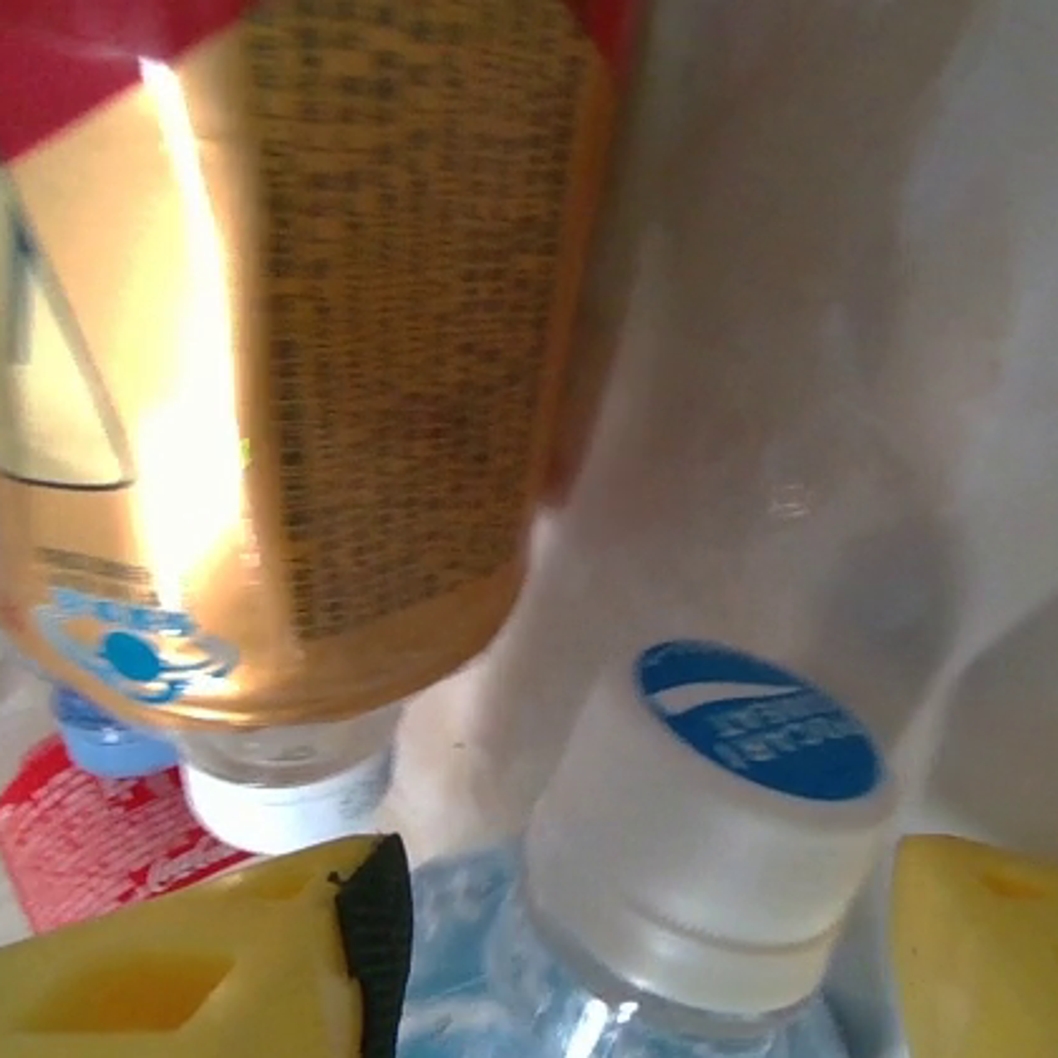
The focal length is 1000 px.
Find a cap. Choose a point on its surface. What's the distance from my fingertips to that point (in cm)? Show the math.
Where the fingertips would meet: pixel (649, 883), depth: about 9.3 cm
Cap: pixel (711, 812), depth: about 8.7 cm
Forward = object depth - fingertip depth = 8.7 - 9.3 = -0.6 cm
Right of the fingertips: about 0.5 cm
Down from the fingertips: about -0.9 cm
Total distance = sqrt(forward^2 + right^2 + down^2) = sqrt((-0.6)^2 + 0.5^2 + (-0.9)^2) = 1.2 cm
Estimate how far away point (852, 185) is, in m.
0.089
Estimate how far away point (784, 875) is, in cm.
8.8
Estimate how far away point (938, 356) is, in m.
0.087
